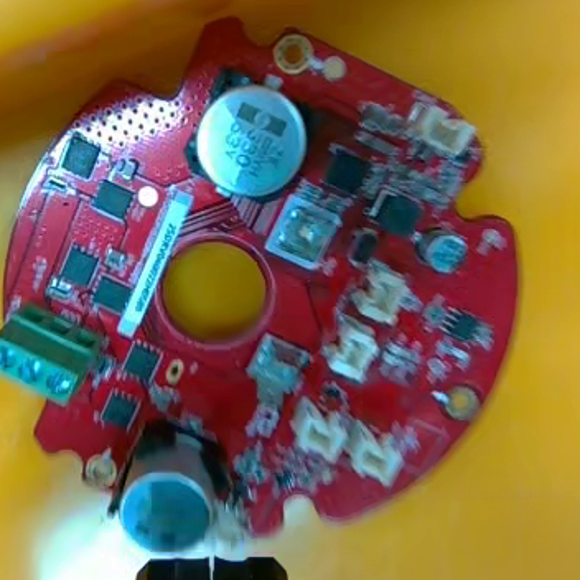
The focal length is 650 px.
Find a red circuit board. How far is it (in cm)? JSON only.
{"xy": [132, 140], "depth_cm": 10.8}
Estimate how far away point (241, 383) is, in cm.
11.8
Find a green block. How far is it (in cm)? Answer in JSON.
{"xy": [50, 356], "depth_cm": 10.7}
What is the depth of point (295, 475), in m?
0.123
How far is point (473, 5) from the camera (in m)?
0.112
